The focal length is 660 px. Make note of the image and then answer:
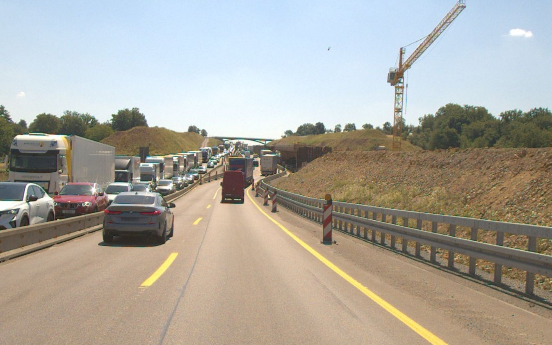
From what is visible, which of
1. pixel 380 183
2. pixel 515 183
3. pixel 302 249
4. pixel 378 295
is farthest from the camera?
pixel 380 183

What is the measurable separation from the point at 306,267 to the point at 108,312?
21.1 ft

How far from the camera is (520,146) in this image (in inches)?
1406

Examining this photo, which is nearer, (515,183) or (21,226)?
(21,226)

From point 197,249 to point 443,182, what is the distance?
2486 centimetres

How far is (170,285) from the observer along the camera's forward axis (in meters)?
10.6

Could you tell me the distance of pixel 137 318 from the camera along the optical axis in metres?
7.79

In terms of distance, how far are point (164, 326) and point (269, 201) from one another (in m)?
47.1

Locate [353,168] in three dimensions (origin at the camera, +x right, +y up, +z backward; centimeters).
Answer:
(799, 33, -6877)

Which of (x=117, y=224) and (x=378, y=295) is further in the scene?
(x=117, y=224)

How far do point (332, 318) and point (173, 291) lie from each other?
2.99 m

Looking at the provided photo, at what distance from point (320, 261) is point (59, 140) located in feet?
69.5

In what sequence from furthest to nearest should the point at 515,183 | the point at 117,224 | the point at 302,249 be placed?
the point at 515,183 > the point at 302,249 > the point at 117,224

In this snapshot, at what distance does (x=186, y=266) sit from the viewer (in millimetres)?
13477

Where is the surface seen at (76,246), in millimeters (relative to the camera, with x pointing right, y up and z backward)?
(-5261, -1856, -17232)

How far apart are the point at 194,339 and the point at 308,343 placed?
47.5 inches

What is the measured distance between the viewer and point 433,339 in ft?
23.9

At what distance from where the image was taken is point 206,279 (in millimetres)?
11439

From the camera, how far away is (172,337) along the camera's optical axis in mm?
6916

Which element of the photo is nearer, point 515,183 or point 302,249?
point 302,249

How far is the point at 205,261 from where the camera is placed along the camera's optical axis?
48.0ft

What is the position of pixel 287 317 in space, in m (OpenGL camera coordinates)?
(0.14, -1.73, -8.27)

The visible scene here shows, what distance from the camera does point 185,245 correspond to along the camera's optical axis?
18387 mm
